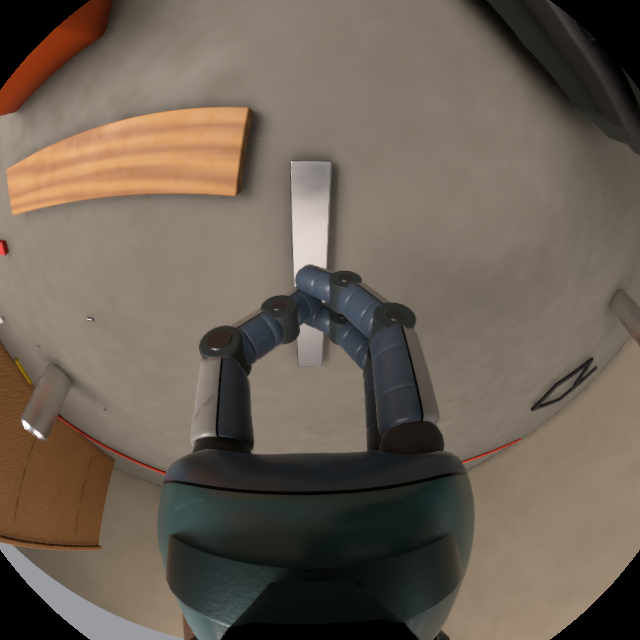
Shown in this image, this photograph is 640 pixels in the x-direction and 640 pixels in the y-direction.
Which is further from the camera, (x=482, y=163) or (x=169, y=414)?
(x=169, y=414)

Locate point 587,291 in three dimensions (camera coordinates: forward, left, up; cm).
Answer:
(27.2, -57.7, 6.1)

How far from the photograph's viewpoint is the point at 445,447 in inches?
29.89

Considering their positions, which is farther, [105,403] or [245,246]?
[105,403]

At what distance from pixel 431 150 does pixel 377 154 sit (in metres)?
0.054

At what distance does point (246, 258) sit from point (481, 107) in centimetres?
29.5

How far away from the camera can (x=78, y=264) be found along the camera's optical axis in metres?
0.208

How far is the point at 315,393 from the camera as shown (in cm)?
40.7

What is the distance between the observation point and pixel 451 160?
0.168 meters

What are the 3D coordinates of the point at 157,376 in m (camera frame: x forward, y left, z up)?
(0.372, 0.311, -0.108)

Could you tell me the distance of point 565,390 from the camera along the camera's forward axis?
0.633m

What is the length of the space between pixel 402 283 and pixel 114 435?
1.256m

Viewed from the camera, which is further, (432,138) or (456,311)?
(456,311)

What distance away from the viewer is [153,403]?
44.7 cm

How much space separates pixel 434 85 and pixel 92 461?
2281 millimetres

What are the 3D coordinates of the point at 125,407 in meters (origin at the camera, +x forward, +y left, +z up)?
(0.480, 0.549, -0.247)

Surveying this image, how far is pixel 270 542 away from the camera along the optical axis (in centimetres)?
2.3

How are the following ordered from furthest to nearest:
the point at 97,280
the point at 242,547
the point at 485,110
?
the point at 97,280 → the point at 485,110 → the point at 242,547

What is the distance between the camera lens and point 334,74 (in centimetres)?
12.0

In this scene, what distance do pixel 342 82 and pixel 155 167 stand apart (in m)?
0.178

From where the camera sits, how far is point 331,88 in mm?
130

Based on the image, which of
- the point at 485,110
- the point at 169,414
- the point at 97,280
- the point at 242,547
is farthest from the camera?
the point at 169,414

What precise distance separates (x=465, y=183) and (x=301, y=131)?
16.7cm
